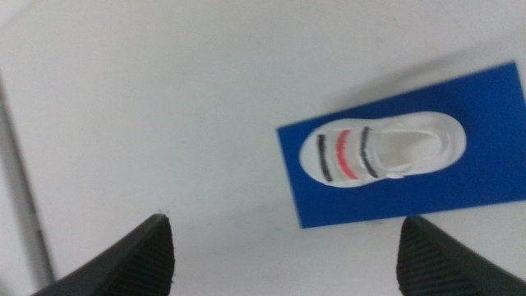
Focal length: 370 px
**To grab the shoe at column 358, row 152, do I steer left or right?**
For the shoe at column 358, row 152, it's right.

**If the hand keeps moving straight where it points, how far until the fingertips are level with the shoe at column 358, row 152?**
Estimated 19.6 cm.

